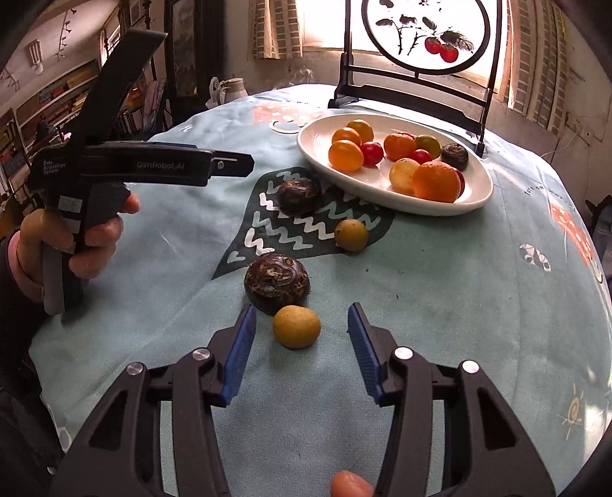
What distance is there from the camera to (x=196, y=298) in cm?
15.7

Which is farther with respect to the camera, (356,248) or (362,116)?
(362,116)

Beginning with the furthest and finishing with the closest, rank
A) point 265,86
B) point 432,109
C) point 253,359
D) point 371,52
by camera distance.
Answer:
point 265,86 → point 371,52 → point 432,109 → point 253,359

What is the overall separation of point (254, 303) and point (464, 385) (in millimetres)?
126

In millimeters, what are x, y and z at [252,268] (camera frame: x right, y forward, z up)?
(-34, 153, -13)

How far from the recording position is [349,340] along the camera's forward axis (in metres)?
0.137

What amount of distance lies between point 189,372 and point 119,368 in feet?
0.354

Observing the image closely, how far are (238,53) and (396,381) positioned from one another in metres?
1.777

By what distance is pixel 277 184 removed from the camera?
24.7cm

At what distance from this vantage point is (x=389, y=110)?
0.477 metres

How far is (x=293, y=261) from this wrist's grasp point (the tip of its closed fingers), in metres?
0.043

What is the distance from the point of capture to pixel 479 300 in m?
0.140

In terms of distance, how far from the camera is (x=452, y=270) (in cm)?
16.1

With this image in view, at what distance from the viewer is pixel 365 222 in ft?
0.675

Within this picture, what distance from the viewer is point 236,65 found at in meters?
1.199

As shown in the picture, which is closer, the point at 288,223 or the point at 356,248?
the point at 356,248

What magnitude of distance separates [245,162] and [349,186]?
9.0 centimetres

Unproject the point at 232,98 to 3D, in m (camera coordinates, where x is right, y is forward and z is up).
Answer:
(-0.331, 0.900, 0.705)

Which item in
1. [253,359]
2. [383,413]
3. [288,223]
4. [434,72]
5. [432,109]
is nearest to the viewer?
[383,413]

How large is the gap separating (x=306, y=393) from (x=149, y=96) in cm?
223.9

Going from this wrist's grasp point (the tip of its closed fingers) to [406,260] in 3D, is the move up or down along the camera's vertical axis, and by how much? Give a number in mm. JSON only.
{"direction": "up", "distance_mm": 27}

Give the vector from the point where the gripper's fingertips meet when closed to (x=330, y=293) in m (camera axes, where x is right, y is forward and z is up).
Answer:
(0.018, 0.032, 0.006)

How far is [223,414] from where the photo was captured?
0.103 m

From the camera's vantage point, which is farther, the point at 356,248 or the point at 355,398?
the point at 356,248

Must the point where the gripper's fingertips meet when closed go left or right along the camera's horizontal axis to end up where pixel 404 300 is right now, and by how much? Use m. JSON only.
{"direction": "right", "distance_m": 0.070}

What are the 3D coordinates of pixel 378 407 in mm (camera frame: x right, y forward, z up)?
(42, 105, -89)

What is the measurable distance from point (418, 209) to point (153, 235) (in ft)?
0.828
